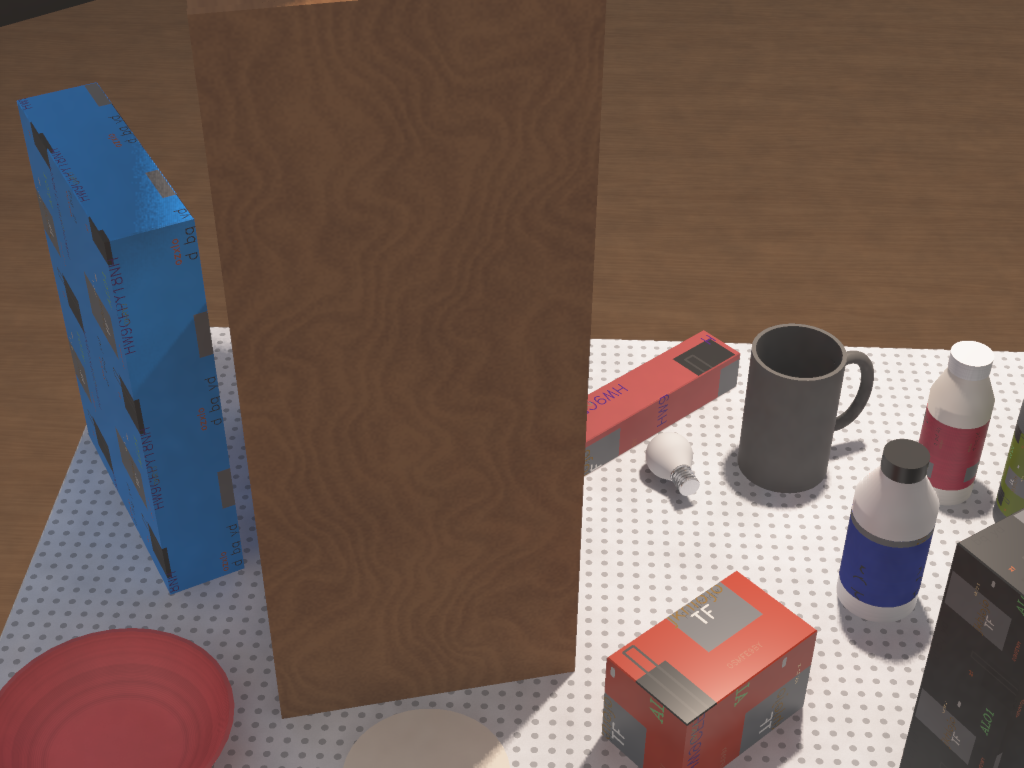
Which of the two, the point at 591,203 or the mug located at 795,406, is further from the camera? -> The mug located at 795,406.
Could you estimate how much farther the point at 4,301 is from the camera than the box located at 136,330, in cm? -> 148.0 centimetres.
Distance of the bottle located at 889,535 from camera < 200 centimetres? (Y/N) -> Y.
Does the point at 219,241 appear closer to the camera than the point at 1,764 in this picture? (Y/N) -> Y.
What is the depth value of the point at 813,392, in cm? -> 110.5 centimetres.
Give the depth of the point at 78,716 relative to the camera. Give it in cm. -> 98.9 centimetres.
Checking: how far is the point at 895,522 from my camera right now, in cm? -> 100.6 centimetres.
